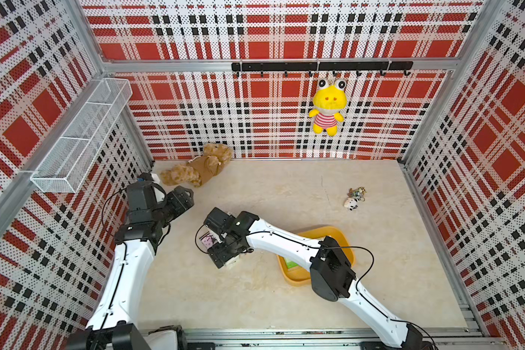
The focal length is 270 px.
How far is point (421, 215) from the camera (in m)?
1.077
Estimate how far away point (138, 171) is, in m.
1.208
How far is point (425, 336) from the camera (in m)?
0.685
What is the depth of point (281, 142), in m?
1.237
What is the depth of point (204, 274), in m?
0.906
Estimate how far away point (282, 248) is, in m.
0.628
